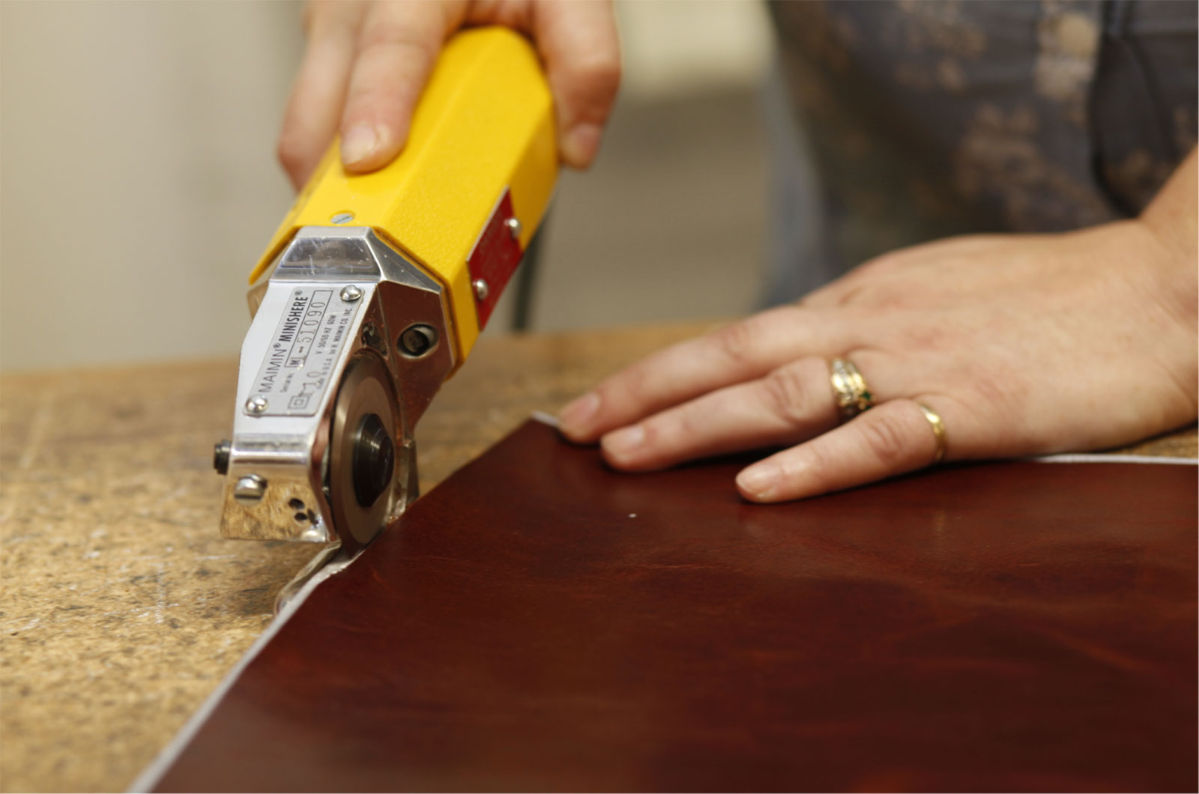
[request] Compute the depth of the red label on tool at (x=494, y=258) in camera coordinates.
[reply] About 14.7 inches.
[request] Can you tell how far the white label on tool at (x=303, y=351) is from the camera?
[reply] About 12.0 inches.
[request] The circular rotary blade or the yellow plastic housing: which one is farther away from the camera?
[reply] The yellow plastic housing.
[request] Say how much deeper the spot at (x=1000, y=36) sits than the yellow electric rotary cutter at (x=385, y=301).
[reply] About 5.0 inches.
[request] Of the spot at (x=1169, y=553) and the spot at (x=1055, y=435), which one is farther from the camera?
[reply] The spot at (x=1055, y=435).
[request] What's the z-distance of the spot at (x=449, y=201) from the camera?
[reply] About 14.1 inches.
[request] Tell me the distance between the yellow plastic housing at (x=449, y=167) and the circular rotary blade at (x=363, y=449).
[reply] About 3.7 inches.
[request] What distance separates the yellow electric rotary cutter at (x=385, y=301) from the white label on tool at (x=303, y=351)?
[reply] About 1.1 inches.
